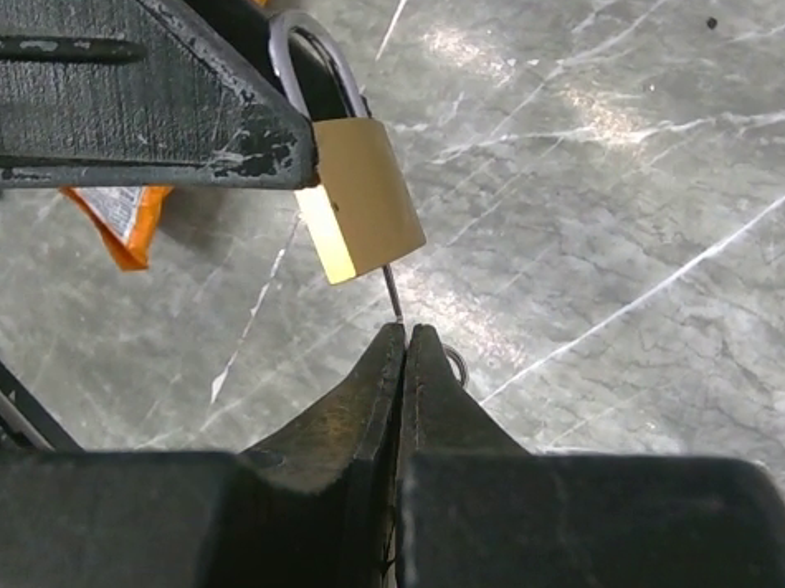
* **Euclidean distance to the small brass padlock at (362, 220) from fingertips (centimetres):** 3.2
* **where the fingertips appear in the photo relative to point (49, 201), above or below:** below
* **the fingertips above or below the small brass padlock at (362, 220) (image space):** below
